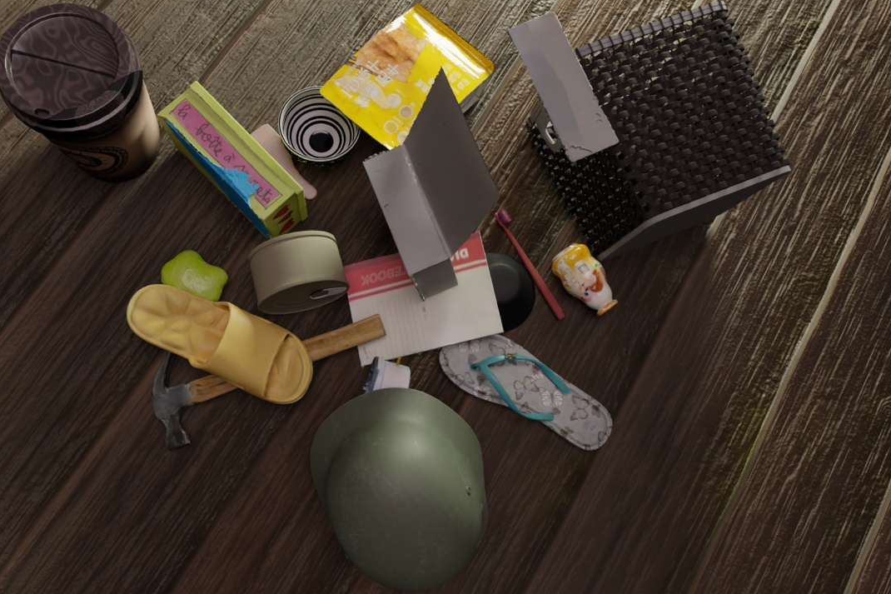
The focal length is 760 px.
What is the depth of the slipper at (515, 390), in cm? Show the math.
Edge pixels: (443, 347), (611, 431)
Real span across the view ≈ 26.7 cm
Span in pixels = √((611 - 443)² + (431 - 347)²) = 188 px
Distance = focal length · real span / span in pixels = 760 · 26.7 / 188 = 107.9 cm
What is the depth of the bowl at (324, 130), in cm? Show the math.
Edge pixels: (287, 99), (343, 158)
Real span across the view ≈ 12.2 cm
Span in pixels = √((343 - 287)² + (158 - 99)²) = 81 px
Distance = focal length · real span / span in pixels = 760 · 12.2 / 81 = 114.5 cm
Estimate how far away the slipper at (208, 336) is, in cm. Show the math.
Edge pixels: (132, 295), (310, 382)
Real span across the view ≈ 26.2 cm
Span in pixels = √((310 - 132)² + (382 - 295)²) = 198 px
Distance = focal length · real span / span in pixels = 760 · 26.2 / 198 = 100.6 cm
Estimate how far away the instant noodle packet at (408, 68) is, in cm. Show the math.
Edge pixels: (362, 130), (459, 34)
Real span across the view ≈ 20.2 cm
Span in pixels = √((459 - 362)² + (130 - 34)²) = 136 px
Distance = focal length · real span / span in pixels = 760 · 20.2 / 136 = 112.9 cm
